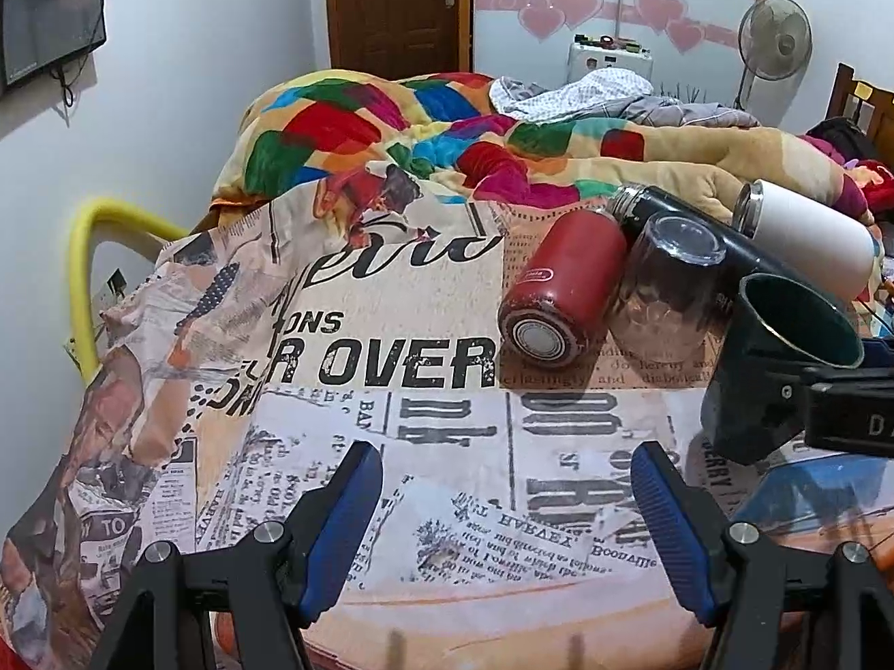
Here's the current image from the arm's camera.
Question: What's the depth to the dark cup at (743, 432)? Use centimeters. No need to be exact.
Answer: about 18 centimeters

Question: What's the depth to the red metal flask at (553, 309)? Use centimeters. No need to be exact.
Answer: about 23 centimeters

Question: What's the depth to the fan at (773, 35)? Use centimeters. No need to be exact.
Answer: about 111 centimeters

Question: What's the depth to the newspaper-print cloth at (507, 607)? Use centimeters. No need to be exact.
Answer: about 17 centimeters

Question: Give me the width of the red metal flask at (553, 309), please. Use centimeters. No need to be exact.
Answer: about 5 centimeters

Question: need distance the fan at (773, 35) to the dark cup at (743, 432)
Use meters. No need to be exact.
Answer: about 1.89 meters

